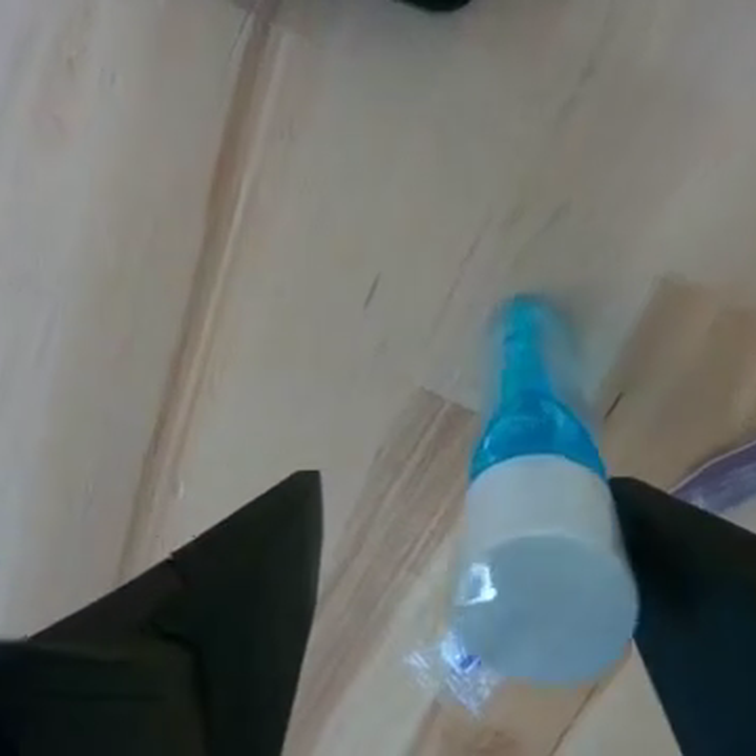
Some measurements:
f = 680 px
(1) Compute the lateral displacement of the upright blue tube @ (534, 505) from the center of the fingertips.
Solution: Right by 0.6 cm
